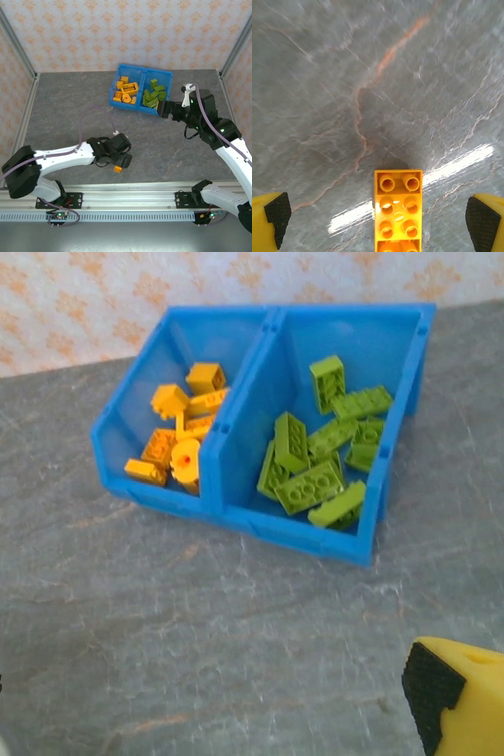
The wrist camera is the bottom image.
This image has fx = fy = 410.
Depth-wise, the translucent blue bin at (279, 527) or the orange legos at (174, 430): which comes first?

Of the translucent blue bin at (279, 527) and the orange legos at (174, 430), the one in front from the camera's view is the translucent blue bin.

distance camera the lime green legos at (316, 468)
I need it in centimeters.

The camera sees the lime green legos at (316, 468) at a depth of 41.2 centimeters.

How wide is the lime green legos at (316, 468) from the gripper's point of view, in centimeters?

For the lime green legos at (316, 468), the width is 3.4 centimeters.

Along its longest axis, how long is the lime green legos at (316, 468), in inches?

The estimated length of the lime green legos at (316, 468) is 2.5 inches.

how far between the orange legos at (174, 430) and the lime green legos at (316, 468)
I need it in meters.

The Euclidean distance from the orange legos at (174, 430) to the lime green legos at (316, 468) measures 0.190 meters.

